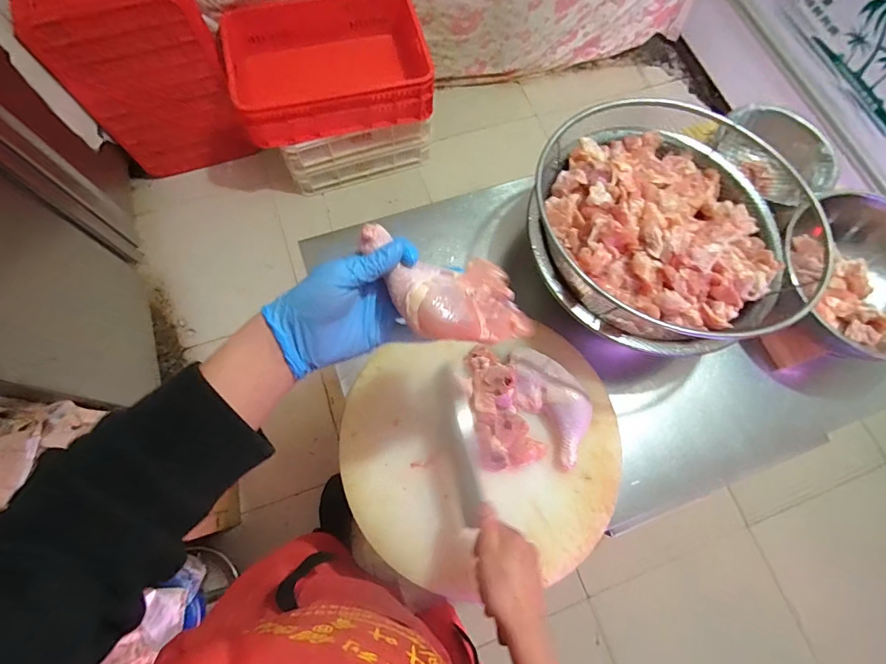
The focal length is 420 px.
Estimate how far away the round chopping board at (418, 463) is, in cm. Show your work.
Edge pixels: (339, 463), (622, 463)
True span ≈ 41.3 cm
Apparent span = 622 - 339 = 283 px
Depth = focal length × true span / apparent span = 420 × 41.3 / 283 = 61.3 cm
